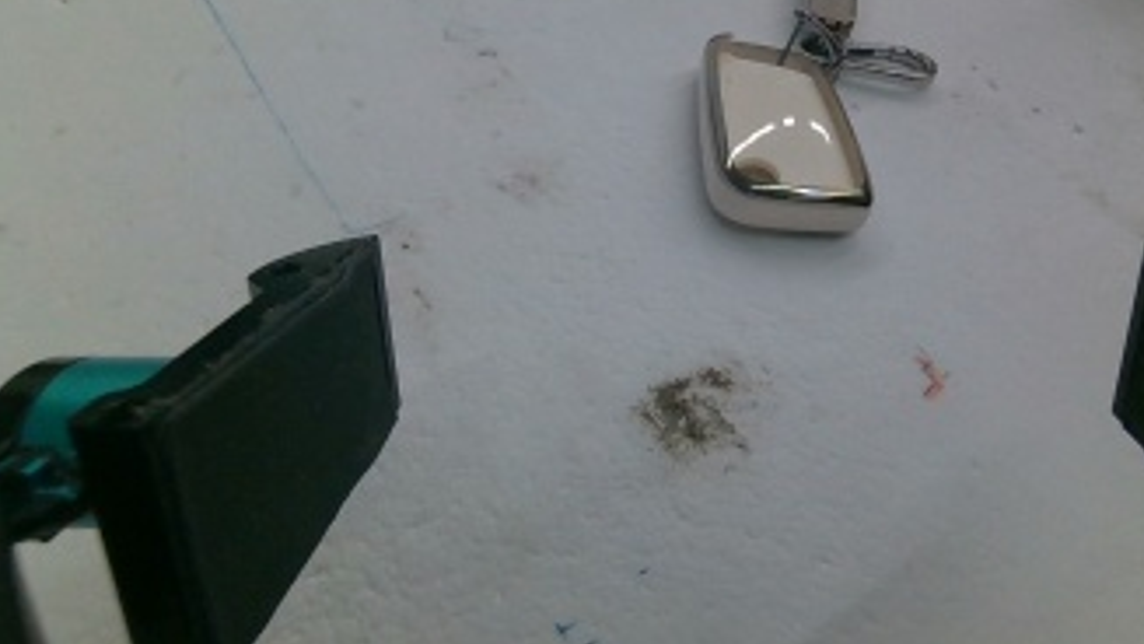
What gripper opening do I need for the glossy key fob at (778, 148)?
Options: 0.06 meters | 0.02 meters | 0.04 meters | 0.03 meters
0.04 meters
